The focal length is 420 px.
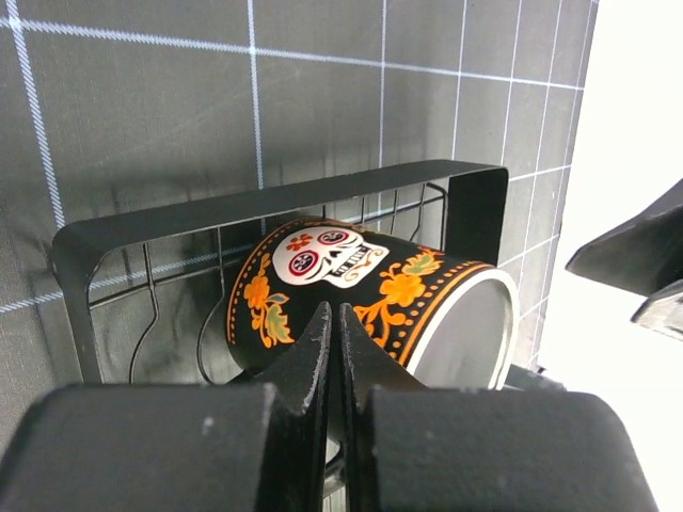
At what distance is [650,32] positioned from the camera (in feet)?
1.90

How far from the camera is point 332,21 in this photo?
0.26m

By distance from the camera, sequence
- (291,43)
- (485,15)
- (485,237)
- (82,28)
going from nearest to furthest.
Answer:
(82,28) < (291,43) < (485,237) < (485,15)

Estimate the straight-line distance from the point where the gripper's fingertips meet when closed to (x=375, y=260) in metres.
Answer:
0.04

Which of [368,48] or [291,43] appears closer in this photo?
[291,43]

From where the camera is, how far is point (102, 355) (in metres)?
0.20

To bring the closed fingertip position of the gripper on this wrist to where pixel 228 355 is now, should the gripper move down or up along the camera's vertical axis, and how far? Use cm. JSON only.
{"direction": "down", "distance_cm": 4.2}

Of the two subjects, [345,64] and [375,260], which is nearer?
[375,260]

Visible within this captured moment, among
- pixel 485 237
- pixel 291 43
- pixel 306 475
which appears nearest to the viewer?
pixel 306 475

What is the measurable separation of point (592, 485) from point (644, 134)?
29.53 inches

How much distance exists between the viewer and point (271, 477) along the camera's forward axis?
4.0 cm

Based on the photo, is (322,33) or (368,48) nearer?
(322,33)

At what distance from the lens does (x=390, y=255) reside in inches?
7.13

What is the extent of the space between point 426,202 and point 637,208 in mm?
472

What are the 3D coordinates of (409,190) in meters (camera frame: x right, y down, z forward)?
(0.056, -0.057, 0.351)

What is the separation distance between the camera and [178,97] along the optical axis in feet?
0.66

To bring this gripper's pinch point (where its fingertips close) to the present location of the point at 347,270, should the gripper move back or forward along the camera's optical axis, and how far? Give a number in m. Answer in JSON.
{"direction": "forward", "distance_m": 0.031}

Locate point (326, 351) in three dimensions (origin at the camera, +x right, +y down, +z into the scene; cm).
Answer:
(-0.4, 2.2, 10.1)

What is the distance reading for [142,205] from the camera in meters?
0.20

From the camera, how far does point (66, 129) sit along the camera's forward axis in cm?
17.3

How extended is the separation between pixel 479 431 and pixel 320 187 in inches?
8.12

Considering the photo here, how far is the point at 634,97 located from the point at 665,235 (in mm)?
545

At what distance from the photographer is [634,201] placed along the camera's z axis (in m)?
0.64

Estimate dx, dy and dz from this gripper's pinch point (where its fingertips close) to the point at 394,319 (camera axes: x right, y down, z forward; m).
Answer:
(0.022, 0.004, 0.005)

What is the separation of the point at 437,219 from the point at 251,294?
0.24m

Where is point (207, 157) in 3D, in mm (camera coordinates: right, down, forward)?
(-71, -53, 219)
